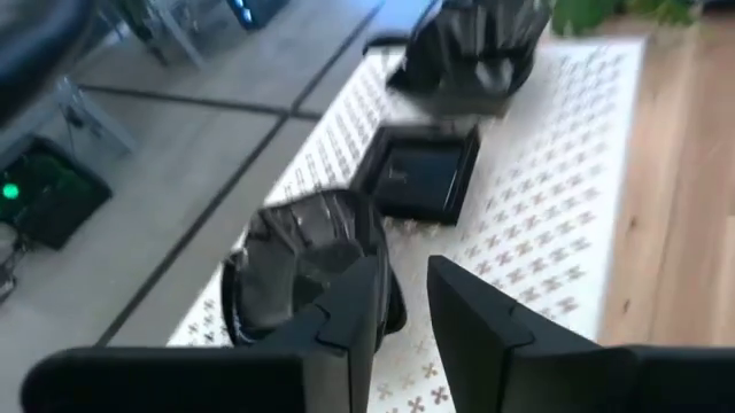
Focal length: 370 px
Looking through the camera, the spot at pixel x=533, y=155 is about 0.219 m away.
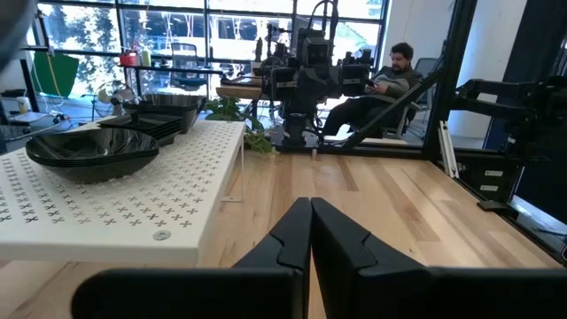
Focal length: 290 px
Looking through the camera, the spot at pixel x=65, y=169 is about 0.202 m away.
